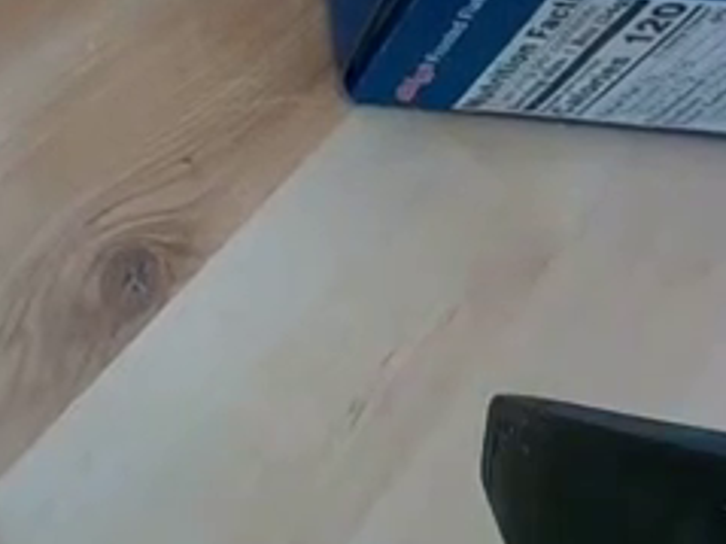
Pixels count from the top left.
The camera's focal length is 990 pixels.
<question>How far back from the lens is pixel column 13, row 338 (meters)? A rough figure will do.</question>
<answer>The camera sees pixel column 13, row 338 at a depth of 0.14 m.</answer>
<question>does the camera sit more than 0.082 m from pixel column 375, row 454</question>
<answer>yes</answer>
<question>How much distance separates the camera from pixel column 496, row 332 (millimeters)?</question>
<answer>Looking through the camera, pixel column 496, row 332 is about 177 mm away.</answer>
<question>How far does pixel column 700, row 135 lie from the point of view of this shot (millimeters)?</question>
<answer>Seen from the camera, pixel column 700, row 135 lies at a depth of 216 mm.</answer>
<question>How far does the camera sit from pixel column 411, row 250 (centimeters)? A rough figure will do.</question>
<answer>From where the picture was taken, pixel column 411, row 250 is about 18 cm away.</answer>
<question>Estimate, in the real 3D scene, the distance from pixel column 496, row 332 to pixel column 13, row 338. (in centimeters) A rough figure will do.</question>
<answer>The real-world distance between pixel column 496, row 332 and pixel column 13, row 338 is approximately 8 cm.</answer>
